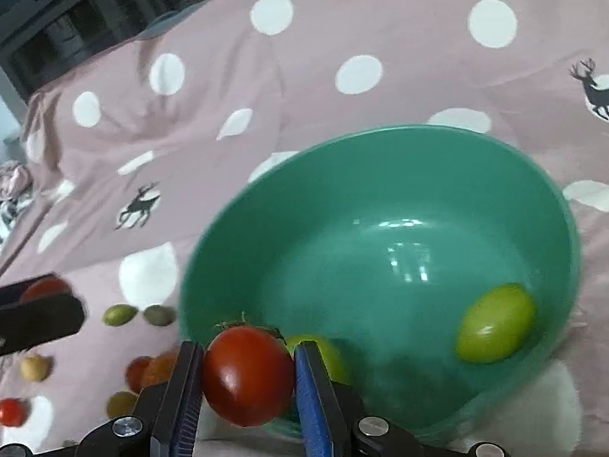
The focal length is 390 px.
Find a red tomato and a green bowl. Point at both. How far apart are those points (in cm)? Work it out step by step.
Red tomato: pixel (249, 368), depth ≈ 10.9 cm
Green bowl: pixel (369, 243), depth ≈ 27.8 cm
Difference in the image plane ≈ 9.7 cm
Depth difference = 27.8 - 10.9 = 16.9 cm
Distance = √(difference in the image plane² + depth difference²) = √(9.7² + 16.9²) = 19.5 cm
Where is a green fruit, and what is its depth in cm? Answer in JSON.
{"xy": [496, 326], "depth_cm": 16.5}
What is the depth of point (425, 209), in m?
0.257
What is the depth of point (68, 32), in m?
1.174
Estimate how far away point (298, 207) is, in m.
0.280
